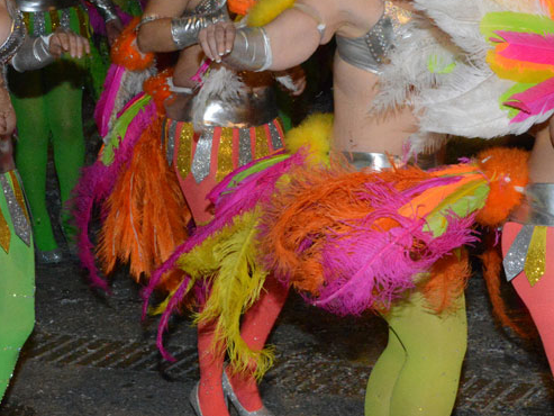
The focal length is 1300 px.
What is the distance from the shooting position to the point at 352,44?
342cm

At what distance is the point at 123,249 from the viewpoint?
15.1 ft

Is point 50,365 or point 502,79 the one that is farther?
point 50,365

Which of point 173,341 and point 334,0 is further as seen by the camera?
point 173,341

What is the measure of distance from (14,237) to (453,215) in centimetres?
130

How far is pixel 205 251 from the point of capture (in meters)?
3.77

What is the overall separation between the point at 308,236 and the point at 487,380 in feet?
6.35

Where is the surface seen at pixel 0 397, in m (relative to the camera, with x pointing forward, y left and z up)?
(3.78, 0.80, -0.55)

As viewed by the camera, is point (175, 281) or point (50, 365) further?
point (50, 365)

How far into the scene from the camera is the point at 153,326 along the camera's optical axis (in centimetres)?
561

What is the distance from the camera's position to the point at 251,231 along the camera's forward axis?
3.59 metres

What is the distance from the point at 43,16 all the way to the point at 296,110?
136cm

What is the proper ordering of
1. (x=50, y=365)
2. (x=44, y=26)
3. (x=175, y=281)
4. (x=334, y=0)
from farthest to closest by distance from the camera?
(x=44, y=26) → (x=50, y=365) → (x=175, y=281) → (x=334, y=0)

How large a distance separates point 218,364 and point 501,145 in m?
1.26

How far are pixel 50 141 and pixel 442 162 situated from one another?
4.17 metres

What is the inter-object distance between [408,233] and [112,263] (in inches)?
72.3

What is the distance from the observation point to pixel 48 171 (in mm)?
8419

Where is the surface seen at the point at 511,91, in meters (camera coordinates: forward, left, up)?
(2.70, -0.48, 0.24)

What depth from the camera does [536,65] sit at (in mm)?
2659

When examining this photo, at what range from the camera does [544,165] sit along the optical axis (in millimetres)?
3007

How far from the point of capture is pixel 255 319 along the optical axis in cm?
417

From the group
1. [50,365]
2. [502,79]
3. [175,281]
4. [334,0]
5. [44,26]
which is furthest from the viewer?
[44,26]

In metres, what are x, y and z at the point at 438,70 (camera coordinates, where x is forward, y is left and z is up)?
(3.13, -0.39, 0.33)
